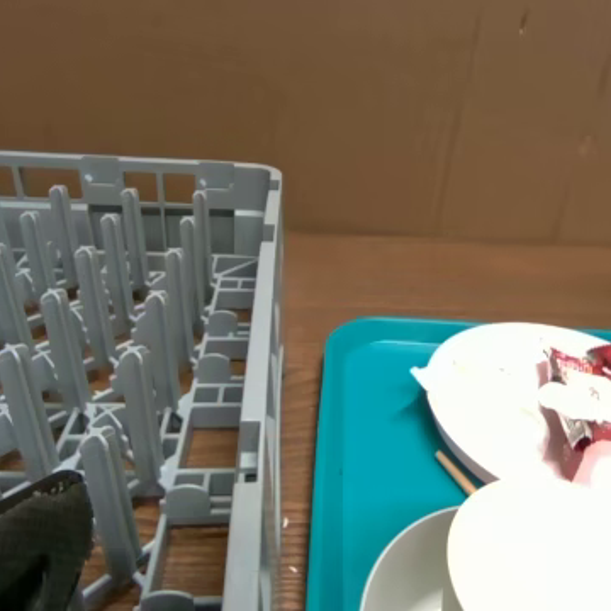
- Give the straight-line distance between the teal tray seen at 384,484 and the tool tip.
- 225mm.
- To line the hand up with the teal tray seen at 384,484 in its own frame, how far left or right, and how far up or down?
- Right by 15mm / down by 153mm.
